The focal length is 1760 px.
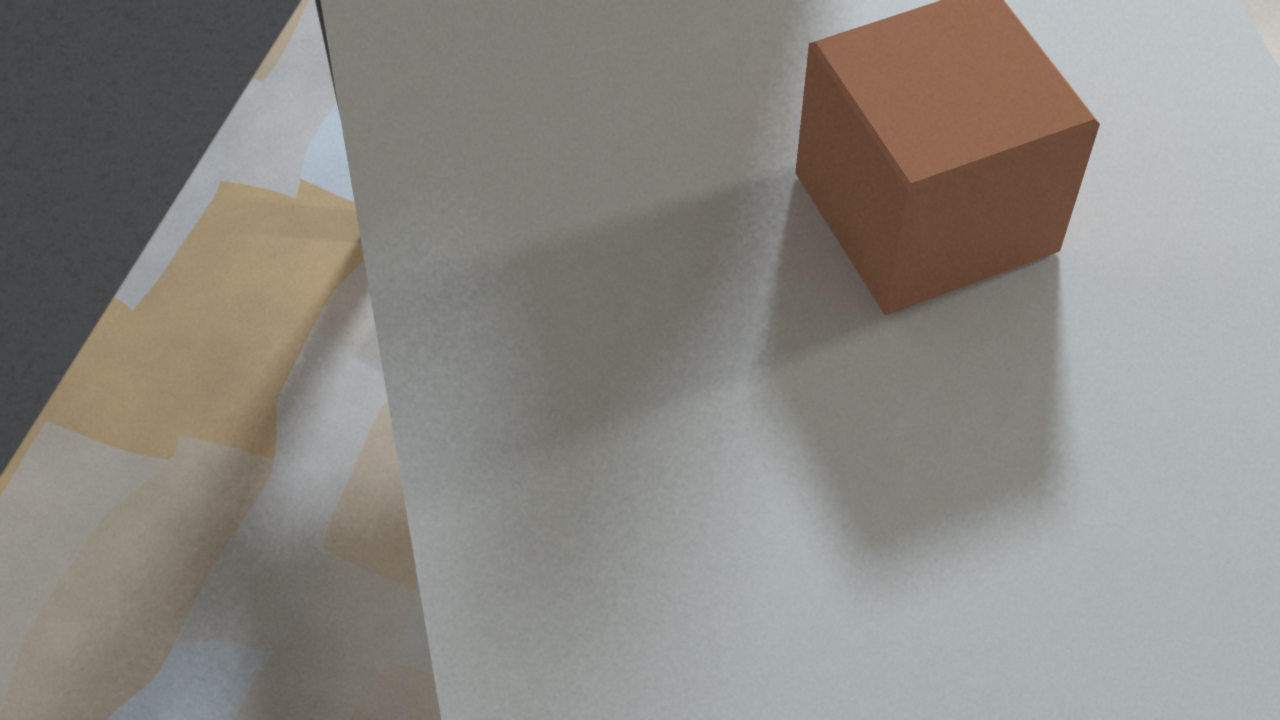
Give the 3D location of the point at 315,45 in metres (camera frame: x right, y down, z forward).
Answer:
(-0.167, -0.162, 0.907)

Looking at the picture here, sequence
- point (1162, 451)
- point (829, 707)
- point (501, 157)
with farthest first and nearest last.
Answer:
point (501, 157), point (1162, 451), point (829, 707)

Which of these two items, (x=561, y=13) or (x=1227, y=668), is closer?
(x=1227, y=668)

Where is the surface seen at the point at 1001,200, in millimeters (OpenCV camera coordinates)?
(68, -30, 330)

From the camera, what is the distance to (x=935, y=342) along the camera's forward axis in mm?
344

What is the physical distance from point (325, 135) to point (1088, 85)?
554 millimetres

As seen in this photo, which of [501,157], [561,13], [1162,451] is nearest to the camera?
[1162,451]

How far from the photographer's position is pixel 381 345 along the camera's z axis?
34.4 centimetres

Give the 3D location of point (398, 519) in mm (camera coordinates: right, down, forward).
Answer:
(-103, 68, 750)

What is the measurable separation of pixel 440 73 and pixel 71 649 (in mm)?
422

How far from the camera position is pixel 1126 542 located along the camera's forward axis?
0.319 m

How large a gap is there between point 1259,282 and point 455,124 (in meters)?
0.169

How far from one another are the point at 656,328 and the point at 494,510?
51 millimetres

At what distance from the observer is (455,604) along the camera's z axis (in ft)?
1.025

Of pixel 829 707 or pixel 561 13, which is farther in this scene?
pixel 561 13

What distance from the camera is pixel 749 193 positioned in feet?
1.198

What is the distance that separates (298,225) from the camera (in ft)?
2.756

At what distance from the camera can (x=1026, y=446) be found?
330 mm

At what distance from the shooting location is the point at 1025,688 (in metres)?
0.303

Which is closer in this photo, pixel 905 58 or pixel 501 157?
pixel 905 58

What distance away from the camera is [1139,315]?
1.139 ft

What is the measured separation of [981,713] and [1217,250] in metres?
0.116

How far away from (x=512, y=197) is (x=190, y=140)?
4.670 feet
